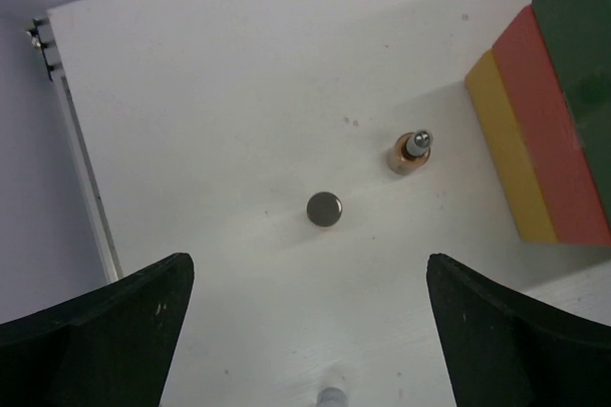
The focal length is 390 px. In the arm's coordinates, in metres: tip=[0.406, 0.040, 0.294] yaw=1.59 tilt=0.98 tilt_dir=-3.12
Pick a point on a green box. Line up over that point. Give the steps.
Green box: pixel (587, 12)
Where the gripper would land: (322, 258)
Error right in the picture ≈ 0.170 m
Error up in the picture ≈ 0.152 m
Picture right, in the arm's axes = (cos(yaw), sin(yaw)) = (cos(1.59), sin(1.59)) = (-0.019, 1.000)
Picture up, in the arm's axes = (-sin(yaw), cos(yaw)) = (-1.000, -0.019)
Move = error right * picture right + error up * picture up = 0.170 * (-0.019, 1.000) + 0.152 * (-1.000, -0.019) = (-0.155, 0.167) m
Target = tip + move = (0.406, 0.040) + (-0.155, 0.167) = (0.251, 0.207) m
Length of the move = sqrt((-0.155)^2 + 0.167^2) = 0.228 m
Lined up before the move (within 0.02 m)? 0.228 >= 0.02, so no
